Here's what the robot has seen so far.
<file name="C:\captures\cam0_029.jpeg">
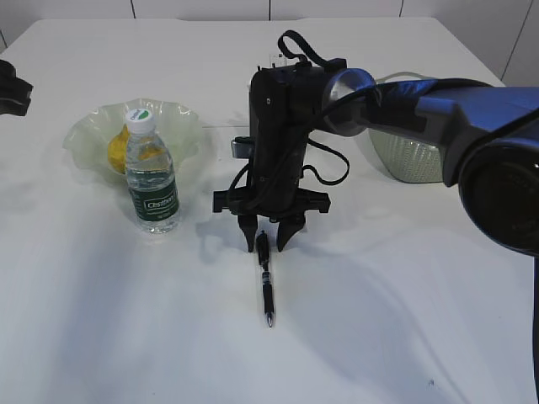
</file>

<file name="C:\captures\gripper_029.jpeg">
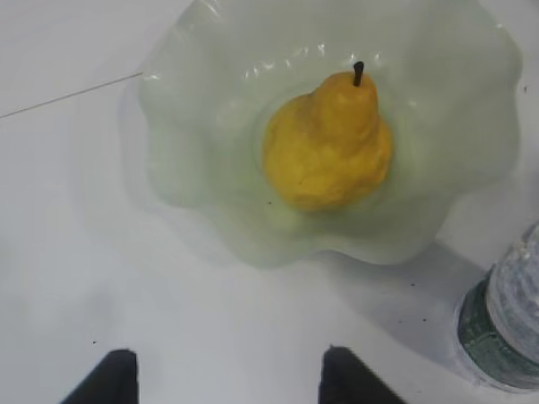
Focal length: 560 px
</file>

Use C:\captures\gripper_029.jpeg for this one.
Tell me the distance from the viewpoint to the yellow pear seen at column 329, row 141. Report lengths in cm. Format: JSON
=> {"result_cm": 29.8}
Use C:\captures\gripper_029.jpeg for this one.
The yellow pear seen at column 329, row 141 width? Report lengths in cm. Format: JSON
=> {"result_cm": 7.1}
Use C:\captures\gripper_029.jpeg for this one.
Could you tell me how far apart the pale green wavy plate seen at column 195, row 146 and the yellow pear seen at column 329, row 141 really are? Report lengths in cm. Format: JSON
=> {"result_cm": 9.9}
